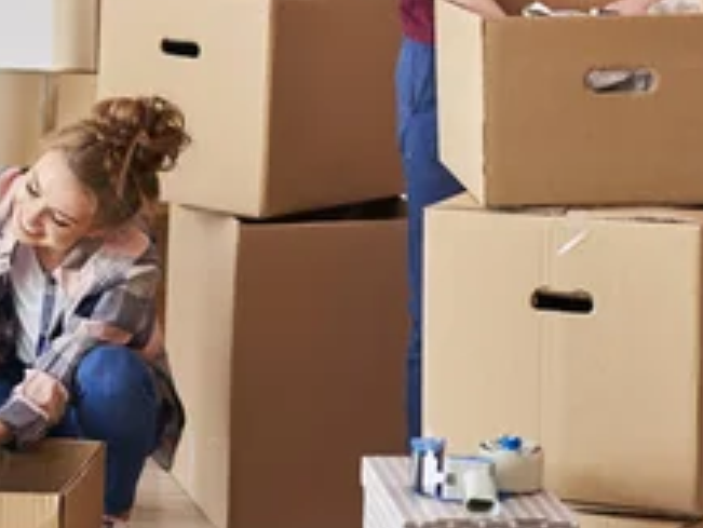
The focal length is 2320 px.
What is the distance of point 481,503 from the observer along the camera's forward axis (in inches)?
91.1

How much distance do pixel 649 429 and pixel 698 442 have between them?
0.17ft

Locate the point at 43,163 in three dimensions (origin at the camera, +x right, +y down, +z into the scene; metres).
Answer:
(-0.40, -0.13, 3.02)

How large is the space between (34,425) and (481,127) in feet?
2.57

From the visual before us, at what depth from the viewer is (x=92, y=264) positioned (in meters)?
3.04

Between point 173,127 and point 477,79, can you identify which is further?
point 173,127

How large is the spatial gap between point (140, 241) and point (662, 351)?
90 centimetres

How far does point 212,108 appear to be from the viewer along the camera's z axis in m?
3.31

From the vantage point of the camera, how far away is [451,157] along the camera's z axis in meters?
2.59

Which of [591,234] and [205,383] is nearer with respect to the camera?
[591,234]

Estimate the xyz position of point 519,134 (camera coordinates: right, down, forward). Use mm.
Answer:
(174, -134, 2407)

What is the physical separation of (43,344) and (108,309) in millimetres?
157

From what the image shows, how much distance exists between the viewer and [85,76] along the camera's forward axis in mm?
4320

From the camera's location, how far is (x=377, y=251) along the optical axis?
11.1 ft

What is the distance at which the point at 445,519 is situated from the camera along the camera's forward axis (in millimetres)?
2291

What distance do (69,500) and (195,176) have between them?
742 millimetres

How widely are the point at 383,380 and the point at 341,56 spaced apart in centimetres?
48

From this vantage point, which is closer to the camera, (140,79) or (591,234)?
(591,234)

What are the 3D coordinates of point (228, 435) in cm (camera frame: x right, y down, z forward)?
(-18, 25, 335)

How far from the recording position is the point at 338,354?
3.39 meters

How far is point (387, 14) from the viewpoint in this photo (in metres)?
3.38
